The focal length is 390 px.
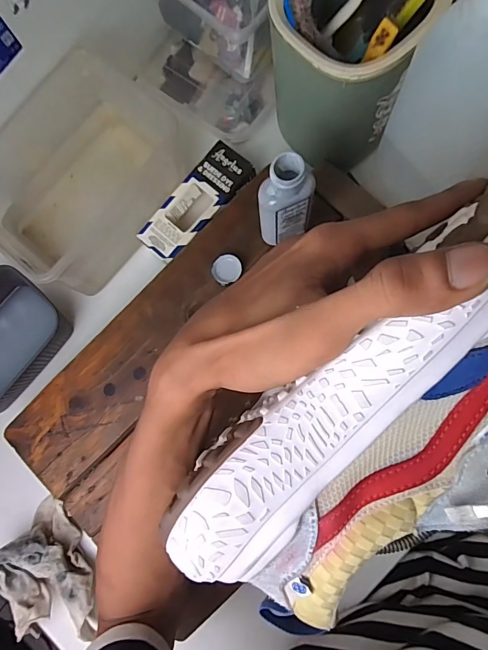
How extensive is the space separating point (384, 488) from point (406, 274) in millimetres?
97

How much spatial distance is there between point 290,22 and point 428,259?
29.3 centimetres

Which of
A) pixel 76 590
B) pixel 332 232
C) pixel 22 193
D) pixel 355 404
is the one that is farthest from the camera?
pixel 22 193

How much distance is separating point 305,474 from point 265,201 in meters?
0.245

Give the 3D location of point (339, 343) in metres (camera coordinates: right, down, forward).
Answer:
(0.036, 0.009, 0.151)

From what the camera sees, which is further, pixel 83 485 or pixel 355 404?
pixel 83 485

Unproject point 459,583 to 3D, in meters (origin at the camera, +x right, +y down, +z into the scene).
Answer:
(0.218, 0.263, 0.374)

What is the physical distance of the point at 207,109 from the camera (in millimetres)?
477

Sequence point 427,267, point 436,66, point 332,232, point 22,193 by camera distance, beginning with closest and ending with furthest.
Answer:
1. point 427,267
2. point 332,232
3. point 436,66
4. point 22,193

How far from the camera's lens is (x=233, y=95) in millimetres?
481

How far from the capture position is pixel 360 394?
0.158m

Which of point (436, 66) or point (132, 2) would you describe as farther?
point (132, 2)

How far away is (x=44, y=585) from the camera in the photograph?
0.384 metres

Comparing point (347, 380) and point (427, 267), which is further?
point (347, 380)

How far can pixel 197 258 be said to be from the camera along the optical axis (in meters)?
0.417

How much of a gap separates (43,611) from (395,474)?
41.4cm

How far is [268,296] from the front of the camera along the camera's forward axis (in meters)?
0.185

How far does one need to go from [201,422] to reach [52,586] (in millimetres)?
324

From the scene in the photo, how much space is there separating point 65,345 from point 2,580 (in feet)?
0.850

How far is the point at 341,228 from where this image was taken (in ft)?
0.657

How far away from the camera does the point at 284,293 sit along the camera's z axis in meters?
0.181

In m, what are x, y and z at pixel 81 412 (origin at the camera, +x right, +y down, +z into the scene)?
(-0.174, 0.097, 0.401)

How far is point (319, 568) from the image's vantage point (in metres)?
0.176
